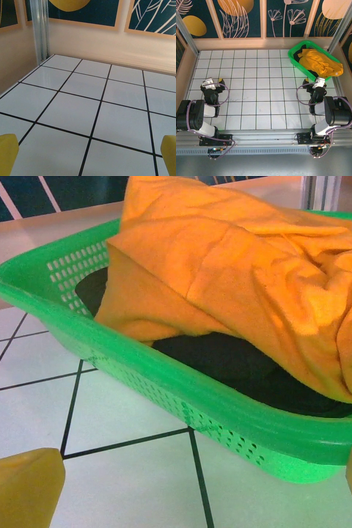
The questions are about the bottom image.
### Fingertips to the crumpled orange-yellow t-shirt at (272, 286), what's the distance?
9.9 centimetres.

